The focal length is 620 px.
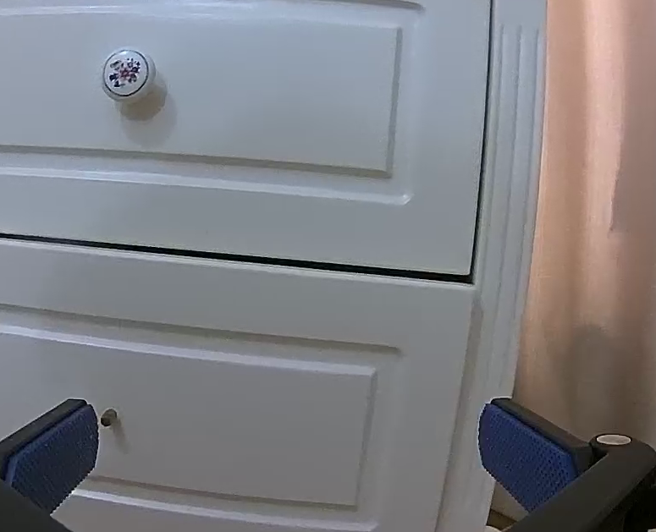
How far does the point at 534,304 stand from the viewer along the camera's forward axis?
2.811ft

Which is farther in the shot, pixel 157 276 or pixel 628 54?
pixel 628 54

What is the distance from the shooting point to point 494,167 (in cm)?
34.8

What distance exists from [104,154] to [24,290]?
9.3 cm

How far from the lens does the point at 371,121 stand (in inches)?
13.54

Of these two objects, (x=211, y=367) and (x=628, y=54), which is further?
(x=628, y=54)

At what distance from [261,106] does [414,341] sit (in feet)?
0.51

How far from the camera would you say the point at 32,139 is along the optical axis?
1.109ft

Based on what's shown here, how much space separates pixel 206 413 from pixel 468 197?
0.634ft

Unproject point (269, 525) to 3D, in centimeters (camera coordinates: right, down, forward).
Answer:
(-3.4, 15.7, 35.5)

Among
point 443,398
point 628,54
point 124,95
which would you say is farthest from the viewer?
point 628,54

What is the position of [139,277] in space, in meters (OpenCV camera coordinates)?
(-0.105, 0.007, 0.339)

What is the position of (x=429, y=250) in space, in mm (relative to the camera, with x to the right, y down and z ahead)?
(58, -9, 353)

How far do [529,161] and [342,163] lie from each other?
10.9 centimetres

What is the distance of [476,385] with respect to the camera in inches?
14.02

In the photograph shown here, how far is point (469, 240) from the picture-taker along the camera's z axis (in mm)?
353

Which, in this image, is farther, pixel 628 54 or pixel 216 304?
pixel 628 54

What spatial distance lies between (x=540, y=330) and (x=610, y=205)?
217mm

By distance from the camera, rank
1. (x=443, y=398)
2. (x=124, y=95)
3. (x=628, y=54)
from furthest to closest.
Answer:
(x=628, y=54), (x=443, y=398), (x=124, y=95)

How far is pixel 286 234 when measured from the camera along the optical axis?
0.35 meters

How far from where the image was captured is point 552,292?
0.86m

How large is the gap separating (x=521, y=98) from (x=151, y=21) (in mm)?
218

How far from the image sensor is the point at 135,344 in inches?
13.49
